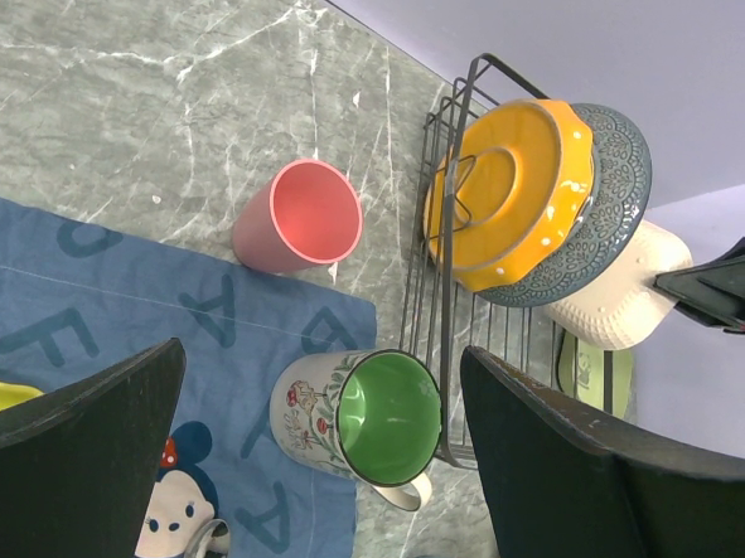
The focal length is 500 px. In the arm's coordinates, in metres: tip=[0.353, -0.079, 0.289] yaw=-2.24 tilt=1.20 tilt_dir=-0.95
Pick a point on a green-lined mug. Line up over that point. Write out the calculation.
Green-lined mug: pixel (354, 415)
Going straight down, the gripper lands at: (124, 383)
Offset right in the picture ≈ 0.200 m
Offset up in the picture ≈ -0.021 m
Picture right, in the arm's axes = (cos(yaw), sin(yaw)) = (cos(-2.24), sin(-2.24)) = (-0.620, -0.784)
Picture up, in the arm's axes = (-sin(yaw), cos(yaw)) = (0.784, -0.620)
Move = offset right × picture right + offset up × picture up = 0.200 × (-0.620, -0.784) + (-0.021) × (0.784, -0.620) = (-0.140, -0.144) m
Goal = tip + move = (0.353, -0.079) + (-0.140, -0.144) = (0.213, -0.223) m
Distance to move = √((-0.140)² + (-0.144)²) = 0.201 m
Lined up already (within 0.02 m)? 0.201 ≥ 0.02, so no
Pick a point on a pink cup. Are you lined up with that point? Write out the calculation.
Pink cup: pixel (300, 222)
Going straight down, the gripper lands at: (124, 383)
Offset right in the picture ≈ 0.118 m
Offset up in the picture ≈ 0.139 m
Picture right, in the arm's axes = (cos(yaw), sin(yaw)) = (cos(-2.24), sin(-2.24)) = (-0.620, -0.784)
Picture up, in the arm's axes = (-sin(yaw), cos(yaw)) = (0.784, -0.620)
Move = offset right × picture right + offset up × picture up = 0.118 × (-0.620, -0.784) + 0.139 × (0.784, -0.620) = (0.036, -0.179) m
Goal = tip + move = (0.353, -0.079) + (0.036, -0.179) = (0.389, -0.258) m
Distance to move = √(0.036² + (-0.179)²) = 0.183 m
Lined up (within 0.02 m)? 0.183 ≥ 0.02, so no
